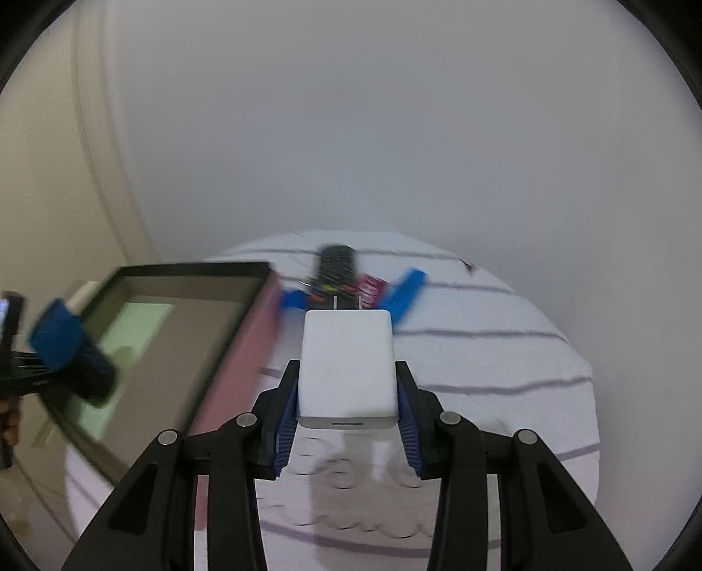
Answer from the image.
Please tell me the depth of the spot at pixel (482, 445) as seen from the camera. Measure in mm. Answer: 61
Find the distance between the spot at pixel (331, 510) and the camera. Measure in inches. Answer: 5.9
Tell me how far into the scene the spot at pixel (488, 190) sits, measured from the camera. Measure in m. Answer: 0.332
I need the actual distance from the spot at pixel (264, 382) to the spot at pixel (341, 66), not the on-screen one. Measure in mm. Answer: 424
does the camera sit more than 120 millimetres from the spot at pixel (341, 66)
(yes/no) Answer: yes
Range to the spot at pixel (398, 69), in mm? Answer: 269
